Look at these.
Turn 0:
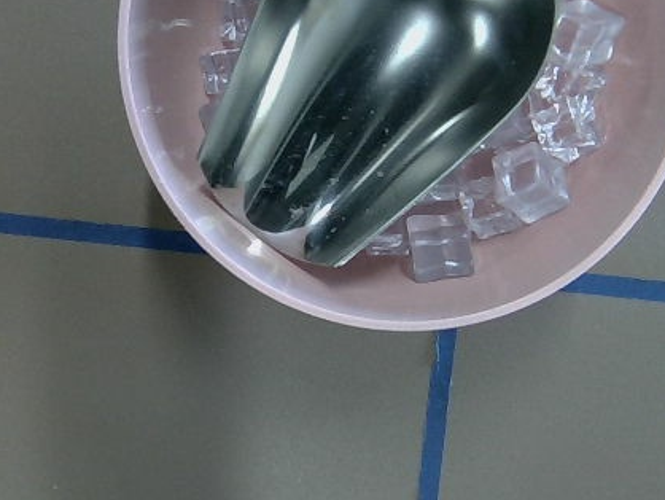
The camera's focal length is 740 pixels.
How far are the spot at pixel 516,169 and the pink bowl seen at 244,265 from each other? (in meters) Looks like 0.121 metres.
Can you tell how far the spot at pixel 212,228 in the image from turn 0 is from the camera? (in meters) 0.267 metres, roughly.
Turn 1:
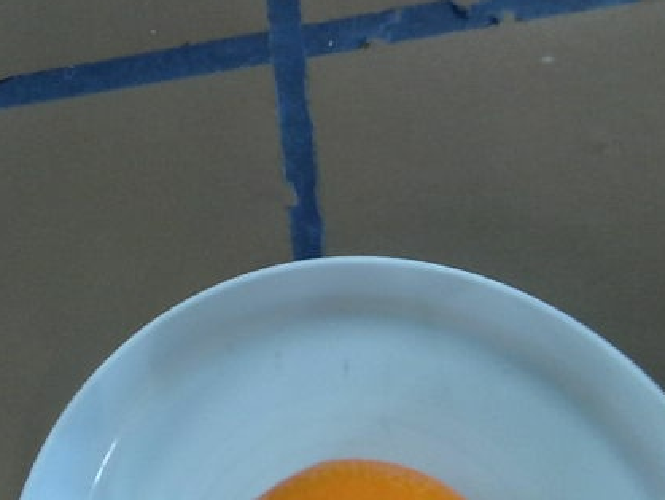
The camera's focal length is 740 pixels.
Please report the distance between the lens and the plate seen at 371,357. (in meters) Depth: 0.201 metres.
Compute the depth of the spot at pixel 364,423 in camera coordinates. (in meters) About 0.201 metres from the camera.
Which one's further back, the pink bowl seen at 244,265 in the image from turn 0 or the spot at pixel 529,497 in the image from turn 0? The farther one is the spot at pixel 529,497 in the image from turn 0.
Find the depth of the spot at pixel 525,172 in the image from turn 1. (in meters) Depth: 0.204 metres.
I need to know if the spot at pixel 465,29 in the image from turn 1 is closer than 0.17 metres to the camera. no
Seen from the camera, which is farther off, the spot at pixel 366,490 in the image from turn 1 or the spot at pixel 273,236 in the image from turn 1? The spot at pixel 273,236 in the image from turn 1 is further.
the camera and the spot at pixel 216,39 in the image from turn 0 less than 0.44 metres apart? yes
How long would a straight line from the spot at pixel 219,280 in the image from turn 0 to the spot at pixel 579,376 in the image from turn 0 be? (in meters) About 0.178 metres, straight-line.
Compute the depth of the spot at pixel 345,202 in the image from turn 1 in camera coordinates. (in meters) The spot at pixel 345,202 in the image from turn 1 sits about 0.209 metres away.
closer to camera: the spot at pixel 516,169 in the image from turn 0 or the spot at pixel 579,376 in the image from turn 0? The spot at pixel 516,169 in the image from turn 0, by the look of it.
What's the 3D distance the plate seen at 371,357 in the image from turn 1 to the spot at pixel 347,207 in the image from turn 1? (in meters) Best guess: 0.042 metres.
